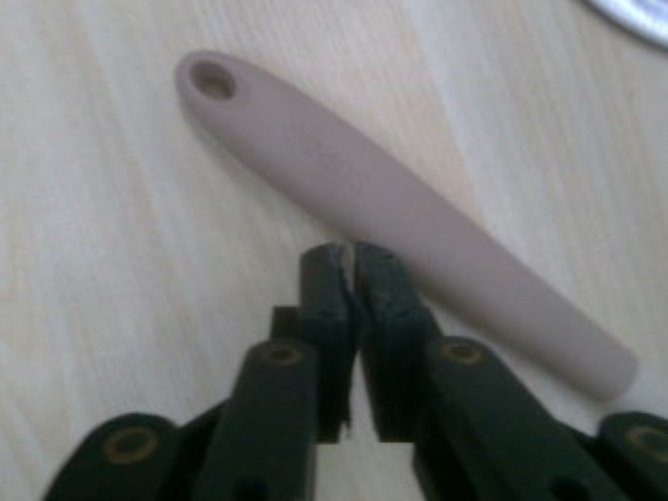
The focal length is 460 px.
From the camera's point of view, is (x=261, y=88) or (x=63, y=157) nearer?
(x=261, y=88)

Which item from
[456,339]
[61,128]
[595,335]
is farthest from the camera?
[61,128]

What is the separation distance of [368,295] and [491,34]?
0.277ft

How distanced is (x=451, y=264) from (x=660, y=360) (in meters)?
0.078

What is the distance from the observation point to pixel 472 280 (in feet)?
0.313

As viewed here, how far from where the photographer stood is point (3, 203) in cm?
12.2

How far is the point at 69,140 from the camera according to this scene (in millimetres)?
122

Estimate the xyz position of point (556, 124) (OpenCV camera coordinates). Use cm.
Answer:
(5.9, -3.4, 12.5)

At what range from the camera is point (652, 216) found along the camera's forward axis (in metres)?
0.127

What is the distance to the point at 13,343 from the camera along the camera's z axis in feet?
0.407

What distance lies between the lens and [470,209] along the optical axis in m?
0.126

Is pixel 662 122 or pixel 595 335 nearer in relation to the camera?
pixel 595 335

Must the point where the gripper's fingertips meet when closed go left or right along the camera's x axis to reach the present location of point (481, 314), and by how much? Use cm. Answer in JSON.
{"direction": "right", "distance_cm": 3.0}

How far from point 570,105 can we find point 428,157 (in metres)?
0.040

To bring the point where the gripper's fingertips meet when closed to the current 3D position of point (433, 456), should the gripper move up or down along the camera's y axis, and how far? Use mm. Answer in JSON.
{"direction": "down", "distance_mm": 25}

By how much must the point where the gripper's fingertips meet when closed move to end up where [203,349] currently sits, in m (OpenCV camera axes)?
(-0.038, 0.021, 0.013)

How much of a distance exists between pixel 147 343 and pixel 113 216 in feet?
0.122

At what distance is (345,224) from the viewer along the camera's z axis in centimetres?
9.6

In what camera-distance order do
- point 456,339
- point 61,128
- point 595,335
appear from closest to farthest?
point 456,339
point 595,335
point 61,128

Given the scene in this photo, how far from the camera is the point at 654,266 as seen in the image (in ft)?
0.419

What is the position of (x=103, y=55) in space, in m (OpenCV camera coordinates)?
(-0.064, -0.054, 0.121)

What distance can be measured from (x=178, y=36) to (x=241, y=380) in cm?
10.1

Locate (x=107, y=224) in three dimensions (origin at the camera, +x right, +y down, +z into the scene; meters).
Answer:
(-0.064, -0.007, 0.123)

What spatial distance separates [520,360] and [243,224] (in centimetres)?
7.7

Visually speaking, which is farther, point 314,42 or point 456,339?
point 314,42

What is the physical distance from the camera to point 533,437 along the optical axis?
0.055 metres

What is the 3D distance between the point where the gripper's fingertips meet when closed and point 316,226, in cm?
1.7
